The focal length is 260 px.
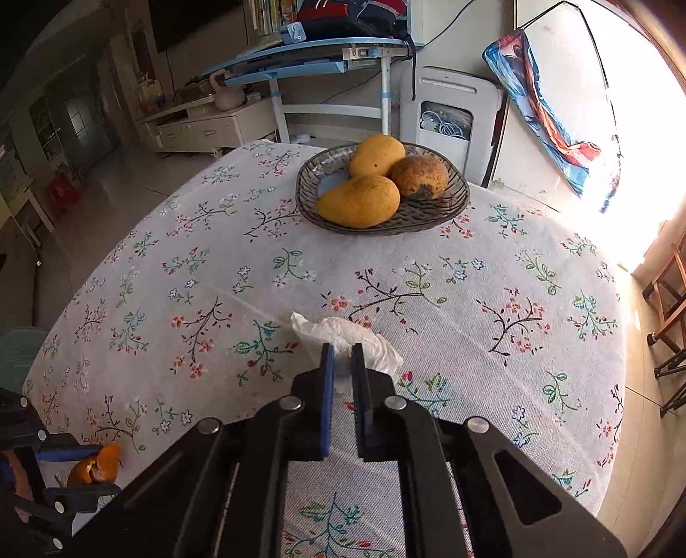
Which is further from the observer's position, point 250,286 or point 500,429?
point 250,286

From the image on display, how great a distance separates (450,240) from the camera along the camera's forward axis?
0.595ft

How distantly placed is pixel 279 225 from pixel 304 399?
158 mm

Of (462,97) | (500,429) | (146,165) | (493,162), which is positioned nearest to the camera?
(500,429)

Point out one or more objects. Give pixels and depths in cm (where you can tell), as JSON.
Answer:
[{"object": "crumpled white tissue", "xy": [343, 333], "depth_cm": 13.1}, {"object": "peel", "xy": [97, 466]}, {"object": "low cabinet", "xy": [206, 129], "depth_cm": 114.7}, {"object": "blue desk", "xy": [309, 65], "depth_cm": 58.5}, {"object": "white appliance", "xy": [450, 112], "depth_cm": 71.6}, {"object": "dark woven bowl", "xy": [429, 215], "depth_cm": 17.7}]

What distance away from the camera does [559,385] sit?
10.6 centimetres

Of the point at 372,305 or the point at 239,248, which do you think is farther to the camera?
the point at 239,248

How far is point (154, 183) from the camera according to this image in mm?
1315

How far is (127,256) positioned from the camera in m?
0.208

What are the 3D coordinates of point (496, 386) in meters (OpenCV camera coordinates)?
(0.082, 0.052, 0.116)

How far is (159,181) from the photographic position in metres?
1.313

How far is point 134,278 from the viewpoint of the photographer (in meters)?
0.188

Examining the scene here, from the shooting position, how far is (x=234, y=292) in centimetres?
16.9

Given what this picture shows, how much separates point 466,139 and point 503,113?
18.1 cm

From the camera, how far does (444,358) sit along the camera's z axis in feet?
0.427

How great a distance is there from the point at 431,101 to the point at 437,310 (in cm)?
90.1

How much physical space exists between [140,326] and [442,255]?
23.1 cm

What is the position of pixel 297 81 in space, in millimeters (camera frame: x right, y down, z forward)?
(-236, -1063, 1029)
